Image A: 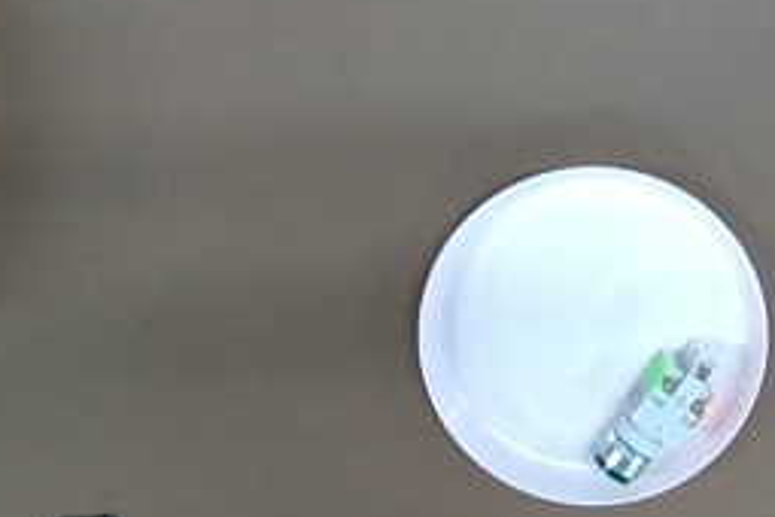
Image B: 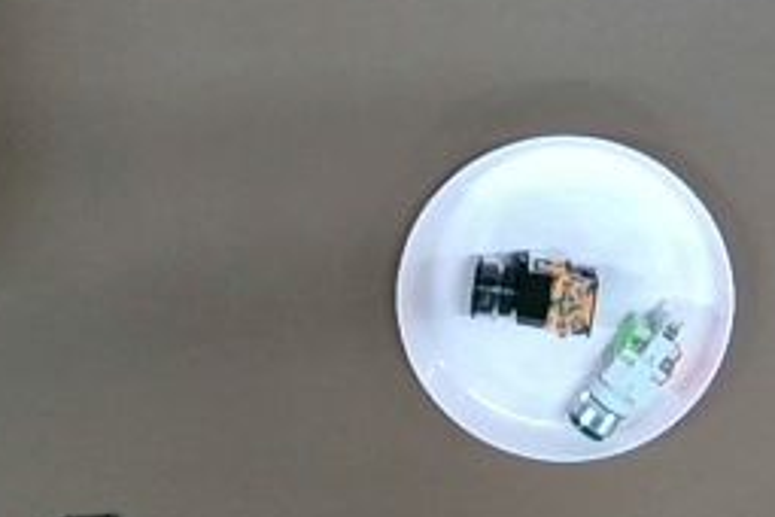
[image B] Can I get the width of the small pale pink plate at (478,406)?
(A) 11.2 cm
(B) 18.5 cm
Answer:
(B)
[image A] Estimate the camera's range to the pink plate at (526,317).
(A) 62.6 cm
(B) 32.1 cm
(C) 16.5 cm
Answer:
(A)
